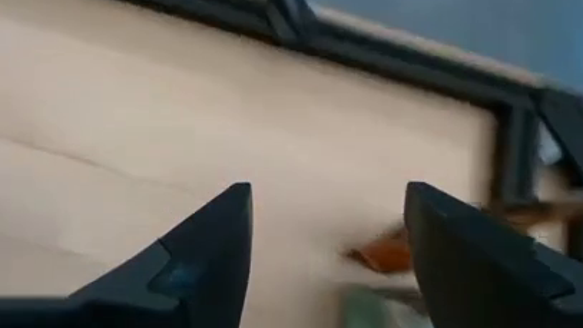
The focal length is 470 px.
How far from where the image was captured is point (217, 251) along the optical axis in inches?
2.84

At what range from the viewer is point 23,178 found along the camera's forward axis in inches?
10.12

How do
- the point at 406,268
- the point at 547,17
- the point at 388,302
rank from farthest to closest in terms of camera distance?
1. the point at 547,17
2. the point at 406,268
3. the point at 388,302

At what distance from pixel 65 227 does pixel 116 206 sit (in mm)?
29

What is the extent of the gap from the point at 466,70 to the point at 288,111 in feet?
0.389

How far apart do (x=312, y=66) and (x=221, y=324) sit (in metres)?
0.238

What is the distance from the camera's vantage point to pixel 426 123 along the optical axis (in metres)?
0.302

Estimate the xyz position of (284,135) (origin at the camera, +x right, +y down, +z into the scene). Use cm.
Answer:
(-0.4, -1.8, 28.6)

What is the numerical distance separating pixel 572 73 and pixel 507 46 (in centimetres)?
22.1

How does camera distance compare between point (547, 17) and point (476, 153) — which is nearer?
point (476, 153)

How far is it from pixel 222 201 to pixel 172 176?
186 mm

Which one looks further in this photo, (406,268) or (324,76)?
(324,76)

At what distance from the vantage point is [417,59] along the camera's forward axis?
0.294 meters

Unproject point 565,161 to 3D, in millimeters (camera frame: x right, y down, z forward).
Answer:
(177, -2, 301)

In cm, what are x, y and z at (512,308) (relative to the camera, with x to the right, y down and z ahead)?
(3.3, 2.1, 7.1)

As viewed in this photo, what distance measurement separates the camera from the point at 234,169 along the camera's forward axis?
0.277 meters

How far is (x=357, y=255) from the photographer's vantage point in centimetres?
27.9

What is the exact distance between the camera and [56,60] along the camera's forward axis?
27.2 centimetres

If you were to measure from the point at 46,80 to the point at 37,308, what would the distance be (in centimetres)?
27.1

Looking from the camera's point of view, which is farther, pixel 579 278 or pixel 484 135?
pixel 484 135

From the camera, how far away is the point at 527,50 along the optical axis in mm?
1380

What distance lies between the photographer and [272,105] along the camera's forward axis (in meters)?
0.288

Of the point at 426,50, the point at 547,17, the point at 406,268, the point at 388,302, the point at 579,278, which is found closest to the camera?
the point at 579,278
